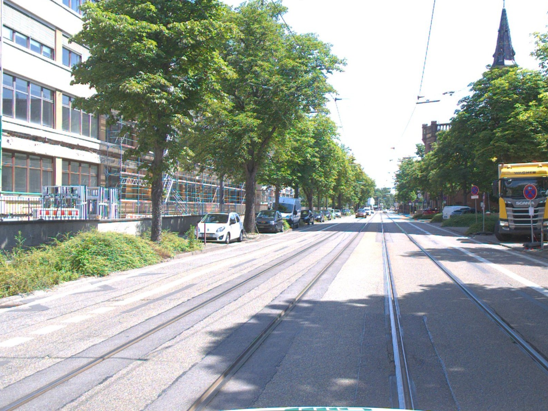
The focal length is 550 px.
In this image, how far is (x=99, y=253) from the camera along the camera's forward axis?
14.8 m

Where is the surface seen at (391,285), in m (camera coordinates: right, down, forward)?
(2.37, 1.54, 11.05)

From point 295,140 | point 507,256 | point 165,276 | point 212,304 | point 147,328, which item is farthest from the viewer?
point 295,140

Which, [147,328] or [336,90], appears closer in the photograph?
[147,328]

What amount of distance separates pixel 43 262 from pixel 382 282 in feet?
25.4

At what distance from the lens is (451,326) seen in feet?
23.6

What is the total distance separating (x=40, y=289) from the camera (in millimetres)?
11684

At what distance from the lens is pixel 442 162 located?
2433 inches

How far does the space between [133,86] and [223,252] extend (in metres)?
6.80

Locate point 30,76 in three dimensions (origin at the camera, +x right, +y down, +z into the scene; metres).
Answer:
(-14.38, -7.29, 33.32)

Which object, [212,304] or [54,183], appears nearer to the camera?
[212,304]

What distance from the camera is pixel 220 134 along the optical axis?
93.3ft

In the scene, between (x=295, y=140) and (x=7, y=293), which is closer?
(x=7, y=293)

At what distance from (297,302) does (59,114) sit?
107 feet

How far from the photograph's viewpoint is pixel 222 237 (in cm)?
2595

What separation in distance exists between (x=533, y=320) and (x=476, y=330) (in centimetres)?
119

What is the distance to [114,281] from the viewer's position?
12.8m

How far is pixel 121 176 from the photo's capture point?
42.1 metres

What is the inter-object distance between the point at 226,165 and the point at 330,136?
101 feet

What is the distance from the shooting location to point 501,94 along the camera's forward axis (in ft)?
115

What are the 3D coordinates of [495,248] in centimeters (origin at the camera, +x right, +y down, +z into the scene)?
(897, 167, 2206)

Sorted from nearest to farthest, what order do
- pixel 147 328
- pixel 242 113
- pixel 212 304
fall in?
1. pixel 147 328
2. pixel 212 304
3. pixel 242 113

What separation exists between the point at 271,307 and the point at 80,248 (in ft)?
25.4
